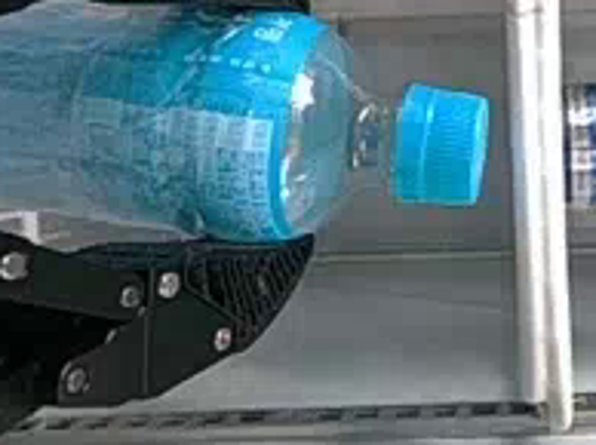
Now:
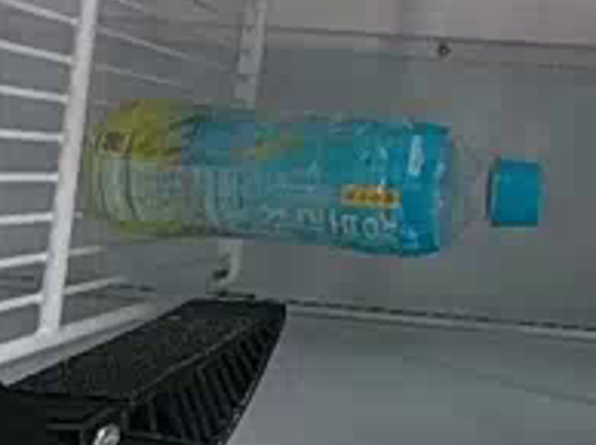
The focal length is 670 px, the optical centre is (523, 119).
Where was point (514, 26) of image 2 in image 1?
[399, 3]
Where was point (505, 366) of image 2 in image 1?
[408, 284]
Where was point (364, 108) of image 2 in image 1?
hidden
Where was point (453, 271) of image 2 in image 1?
[373, 215]
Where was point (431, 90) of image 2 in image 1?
hidden
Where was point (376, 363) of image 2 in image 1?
[304, 294]
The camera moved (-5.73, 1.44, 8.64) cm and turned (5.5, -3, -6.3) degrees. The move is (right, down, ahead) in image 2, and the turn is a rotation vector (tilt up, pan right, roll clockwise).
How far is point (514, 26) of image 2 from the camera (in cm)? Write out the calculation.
In image 1: (399, 3)
Lens distortion: small
Corrected for the turn = (399, 3) rotated by (-5.5, 3, 6.3) degrees = (446, 58)
Shift in x = 446 - 514 = -68 px
Pixels from centre = 446 - 523 = -77 px
Depth = (focal length * move right - pixels from centre * move ahead) / shift = (670 * (-5.73) - (-77) * 8.64) / (-68) = (-3839.1 - (-665.28)) / (-68) = -3173.82 / (-68) = 46.7 cm
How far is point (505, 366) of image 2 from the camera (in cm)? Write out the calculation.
In image 1: (408, 284)
Lens distortion: small
Corrected for the turn = (408, 284) rotated by (-5.5, 3, 6.3) degrees = (420, 340)
Shift in x = 420 - 505 = -85 px
Pixels from centre = 420 - 523 = -103 px
Depth = (focal length * move right - pixels from centre * move ahead) / shift = (670 * (-5.73) - (-103) * 8.64) / (-85) = (-3839.1 - (-889.92)) / (-85) = -2949.18 / (-85) = 34.7 cm
